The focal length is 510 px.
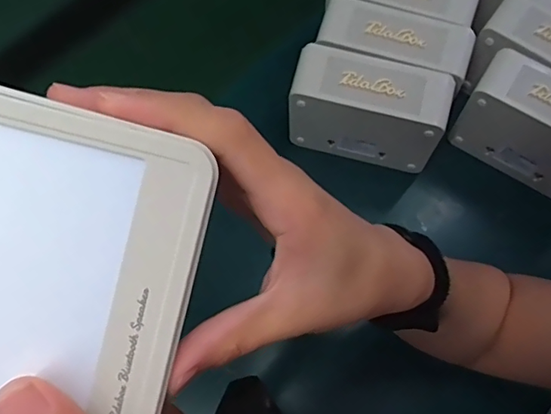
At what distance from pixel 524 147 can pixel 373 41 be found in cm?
17.0

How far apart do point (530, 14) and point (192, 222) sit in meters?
0.432

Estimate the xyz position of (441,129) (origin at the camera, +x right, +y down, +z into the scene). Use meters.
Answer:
(0.140, -0.065, 0.424)

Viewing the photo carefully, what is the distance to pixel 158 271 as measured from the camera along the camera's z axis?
6.34 inches

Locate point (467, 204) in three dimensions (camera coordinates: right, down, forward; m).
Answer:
(0.197, -0.003, 0.514)

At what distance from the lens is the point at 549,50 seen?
440 millimetres

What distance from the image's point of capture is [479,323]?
350mm

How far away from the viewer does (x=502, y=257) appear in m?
0.514

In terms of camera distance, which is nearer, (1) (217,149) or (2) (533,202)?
(1) (217,149)

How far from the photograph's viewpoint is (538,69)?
0.430 metres

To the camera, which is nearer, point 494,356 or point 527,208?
point 494,356

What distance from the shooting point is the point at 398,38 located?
1.466 ft

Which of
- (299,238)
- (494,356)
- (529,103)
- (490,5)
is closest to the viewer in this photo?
(299,238)

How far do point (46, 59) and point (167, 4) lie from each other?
17.3cm

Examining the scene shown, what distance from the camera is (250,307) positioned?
0.635 ft

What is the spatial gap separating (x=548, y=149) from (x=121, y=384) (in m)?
0.418

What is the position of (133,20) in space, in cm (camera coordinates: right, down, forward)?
(-17.8, -23.3, 64.7)

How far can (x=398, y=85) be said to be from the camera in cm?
43.1

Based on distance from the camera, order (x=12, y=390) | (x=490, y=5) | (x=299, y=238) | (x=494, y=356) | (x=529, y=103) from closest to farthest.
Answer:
(x=12, y=390) < (x=299, y=238) < (x=494, y=356) < (x=529, y=103) < (x=490, y=5)

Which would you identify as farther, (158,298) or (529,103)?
(529,103)

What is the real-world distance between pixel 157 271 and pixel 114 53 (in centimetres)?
57.5

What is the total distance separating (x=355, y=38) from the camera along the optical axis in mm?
451

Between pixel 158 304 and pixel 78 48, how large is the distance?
590 millimetres
